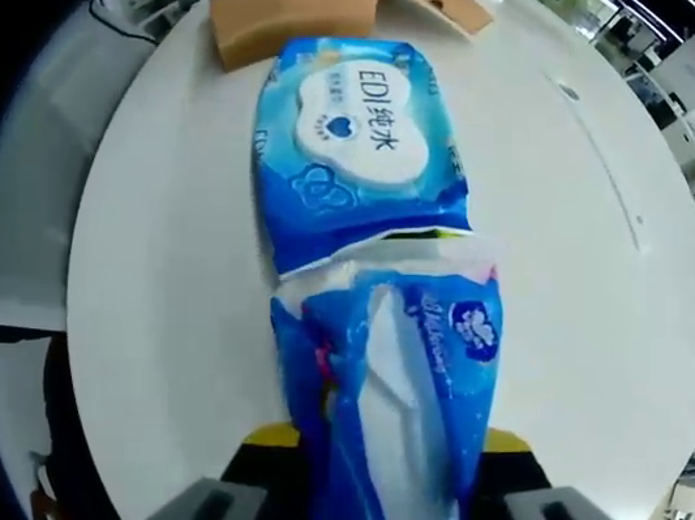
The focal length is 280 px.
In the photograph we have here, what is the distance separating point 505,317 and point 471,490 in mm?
121

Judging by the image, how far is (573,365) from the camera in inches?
5.46

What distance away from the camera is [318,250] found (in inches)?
4.81

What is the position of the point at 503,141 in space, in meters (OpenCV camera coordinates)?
(0.128, -0.108, 0.193)

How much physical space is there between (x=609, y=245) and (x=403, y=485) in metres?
0.272

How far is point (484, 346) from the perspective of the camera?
2.77 inches

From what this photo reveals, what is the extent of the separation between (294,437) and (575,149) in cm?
34.8

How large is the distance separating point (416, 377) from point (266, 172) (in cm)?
11.7

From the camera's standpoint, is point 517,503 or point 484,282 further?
point 484,282

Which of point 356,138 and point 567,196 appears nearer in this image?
point 356,138

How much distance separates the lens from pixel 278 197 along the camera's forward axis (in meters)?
0.128

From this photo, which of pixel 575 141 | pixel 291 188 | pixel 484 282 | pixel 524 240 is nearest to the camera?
pixel 484 282

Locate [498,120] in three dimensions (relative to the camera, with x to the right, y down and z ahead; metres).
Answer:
(0.131, -0.134, 0.202)

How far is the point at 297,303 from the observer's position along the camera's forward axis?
96mm

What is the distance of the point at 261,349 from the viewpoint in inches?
5.45

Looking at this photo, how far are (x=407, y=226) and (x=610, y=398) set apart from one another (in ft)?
0.763

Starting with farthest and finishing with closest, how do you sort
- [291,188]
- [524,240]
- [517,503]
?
[524,240] > [291,188] > [517,503]

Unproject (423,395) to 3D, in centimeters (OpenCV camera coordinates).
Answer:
(1.9, 3.6, 6.4)

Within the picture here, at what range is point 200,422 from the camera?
12.4 cm

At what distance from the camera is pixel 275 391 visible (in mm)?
132

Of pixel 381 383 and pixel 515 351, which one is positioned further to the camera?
pixel 515 351

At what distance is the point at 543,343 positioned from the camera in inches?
5.65

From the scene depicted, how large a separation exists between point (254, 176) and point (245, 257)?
5.6 cm
